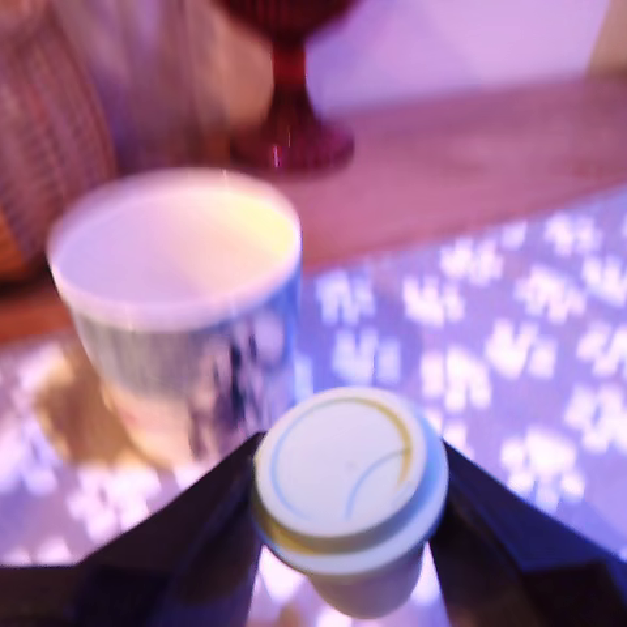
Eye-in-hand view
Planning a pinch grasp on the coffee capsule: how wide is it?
3.3 cm
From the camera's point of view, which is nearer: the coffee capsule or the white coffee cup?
the coffee capsule
